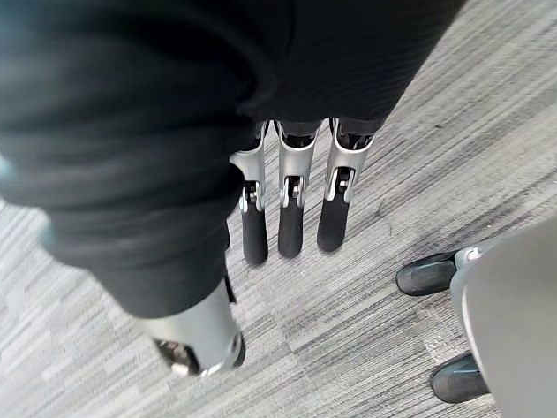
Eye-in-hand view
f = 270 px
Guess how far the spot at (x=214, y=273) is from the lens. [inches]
2.6 in.
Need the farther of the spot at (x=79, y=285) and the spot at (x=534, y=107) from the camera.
The spot at (x=79, y=285).
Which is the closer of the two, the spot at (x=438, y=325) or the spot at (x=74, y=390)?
The spot at (x=438, y=325).
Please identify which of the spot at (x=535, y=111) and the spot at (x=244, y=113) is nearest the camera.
The spot at (x=244, y=113).
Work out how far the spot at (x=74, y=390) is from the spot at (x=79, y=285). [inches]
15.1 in.
